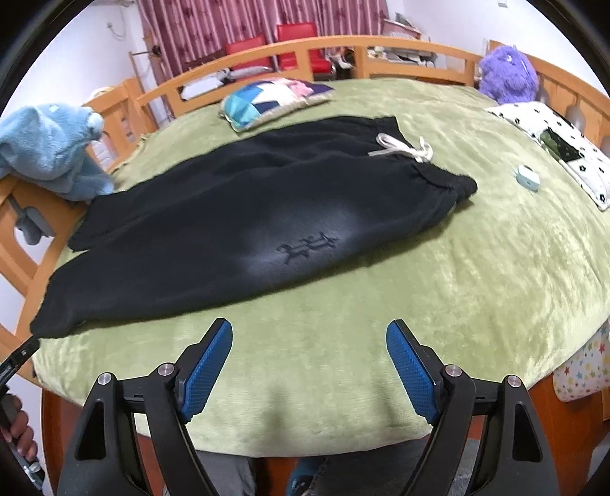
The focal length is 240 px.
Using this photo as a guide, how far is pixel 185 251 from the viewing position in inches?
12.08

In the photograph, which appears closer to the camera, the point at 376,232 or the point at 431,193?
the point at 376,232

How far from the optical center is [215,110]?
0.835m

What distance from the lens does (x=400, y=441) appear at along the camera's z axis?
0.157 m

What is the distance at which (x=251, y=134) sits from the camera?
0.572 metres

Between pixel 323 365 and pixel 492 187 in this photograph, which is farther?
pixel 492 187

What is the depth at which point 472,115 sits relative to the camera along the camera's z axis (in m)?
0.574

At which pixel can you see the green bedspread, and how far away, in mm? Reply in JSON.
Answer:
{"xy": [477, 275], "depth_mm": 228}

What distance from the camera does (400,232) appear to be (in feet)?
0.835

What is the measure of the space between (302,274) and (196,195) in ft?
0.791

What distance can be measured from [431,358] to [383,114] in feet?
2.277

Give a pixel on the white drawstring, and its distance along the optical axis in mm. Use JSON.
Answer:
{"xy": [404, 151], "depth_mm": 361}

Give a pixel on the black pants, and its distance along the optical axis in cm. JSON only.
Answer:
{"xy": [236, 214], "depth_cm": 32.6}

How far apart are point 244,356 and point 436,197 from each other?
30.3cm

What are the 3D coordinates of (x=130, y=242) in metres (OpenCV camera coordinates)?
(-0.327, -0.033, 0.338)

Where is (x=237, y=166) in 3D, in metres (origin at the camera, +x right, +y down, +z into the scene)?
(-0.145, -0.189, 0.430)

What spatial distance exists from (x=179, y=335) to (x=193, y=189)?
32.4 centimetres

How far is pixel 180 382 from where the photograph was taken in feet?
0.193

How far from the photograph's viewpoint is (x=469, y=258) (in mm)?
243

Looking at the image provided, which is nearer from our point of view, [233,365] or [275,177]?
[233,365]
